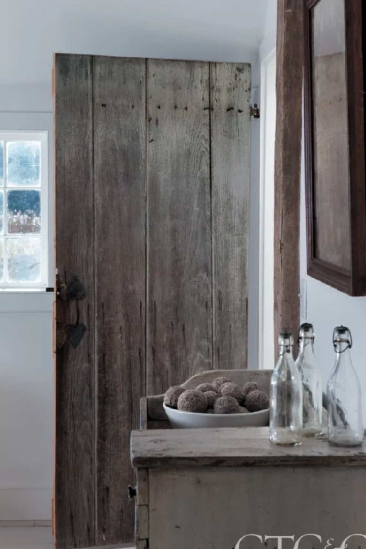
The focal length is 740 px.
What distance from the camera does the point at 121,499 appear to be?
287cm

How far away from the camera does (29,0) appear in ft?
9.50

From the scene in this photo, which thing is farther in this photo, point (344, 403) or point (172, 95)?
point (172, 95)

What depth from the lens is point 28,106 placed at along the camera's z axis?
315cm

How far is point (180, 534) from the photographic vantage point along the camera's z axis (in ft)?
4.07

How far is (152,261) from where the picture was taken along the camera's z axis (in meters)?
2.89

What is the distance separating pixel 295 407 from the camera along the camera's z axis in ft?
4.42

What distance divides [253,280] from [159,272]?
0.42 m

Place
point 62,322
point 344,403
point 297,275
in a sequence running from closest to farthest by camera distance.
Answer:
point 344,403 < point 297,275 < point 62,322

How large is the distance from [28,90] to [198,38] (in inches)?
29.7

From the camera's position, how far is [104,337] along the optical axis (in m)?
2.87

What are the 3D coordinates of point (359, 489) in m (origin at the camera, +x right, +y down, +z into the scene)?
(0.30, 0.36, 1.25)

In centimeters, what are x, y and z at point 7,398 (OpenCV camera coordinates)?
(-76, 54, 319)

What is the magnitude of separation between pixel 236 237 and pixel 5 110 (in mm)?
1136

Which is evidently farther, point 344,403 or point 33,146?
point 33,146

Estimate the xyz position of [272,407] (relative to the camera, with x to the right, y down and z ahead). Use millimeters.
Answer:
(166, 245, 1357)

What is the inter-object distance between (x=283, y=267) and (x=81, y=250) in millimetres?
1022

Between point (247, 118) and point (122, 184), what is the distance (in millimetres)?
561

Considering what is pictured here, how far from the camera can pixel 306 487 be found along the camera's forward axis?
125 centimetres

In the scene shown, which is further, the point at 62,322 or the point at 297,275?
the point at 62,322

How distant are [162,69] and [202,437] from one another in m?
1.86

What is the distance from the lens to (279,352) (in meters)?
1.35

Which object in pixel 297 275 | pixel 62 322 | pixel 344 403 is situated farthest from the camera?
pixel 62 322
